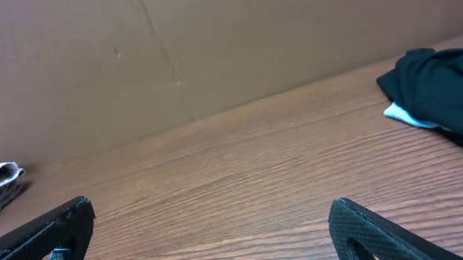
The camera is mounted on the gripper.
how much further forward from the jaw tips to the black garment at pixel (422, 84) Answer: 28.7 cm from the fingertips.
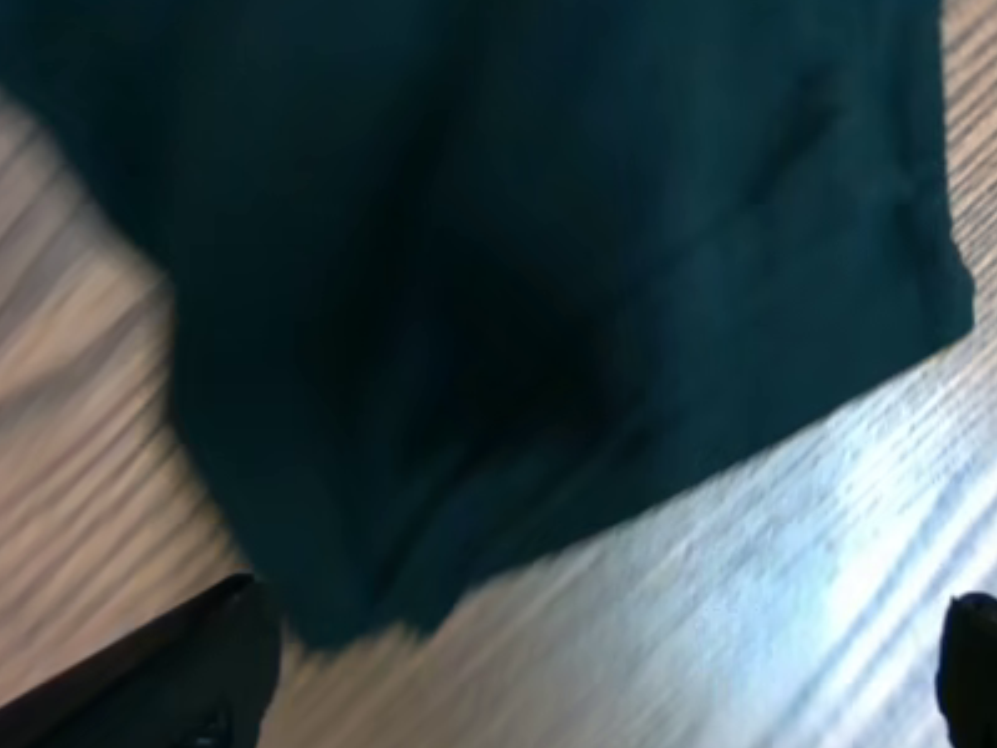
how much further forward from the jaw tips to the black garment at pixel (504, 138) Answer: 9.1 cm from the fingertips.
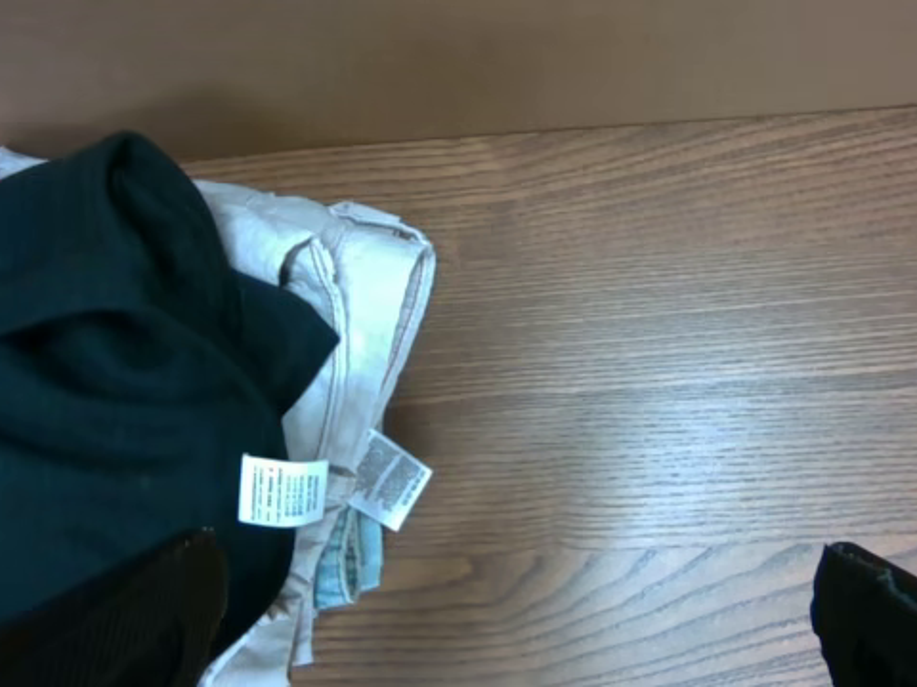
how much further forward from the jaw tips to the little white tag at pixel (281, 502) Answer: 11.5 cm from the fingertips.
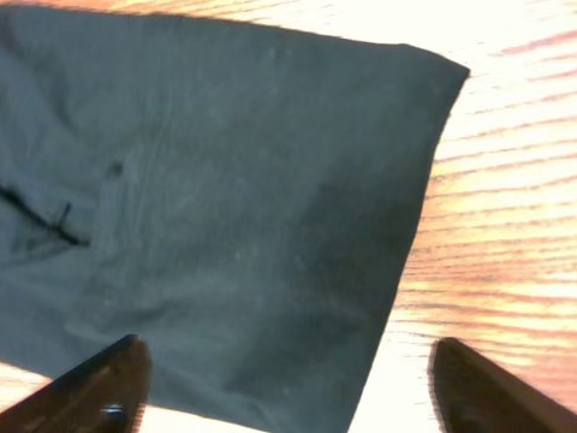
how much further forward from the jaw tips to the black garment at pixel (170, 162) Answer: 15.7 cm from the fingertips.
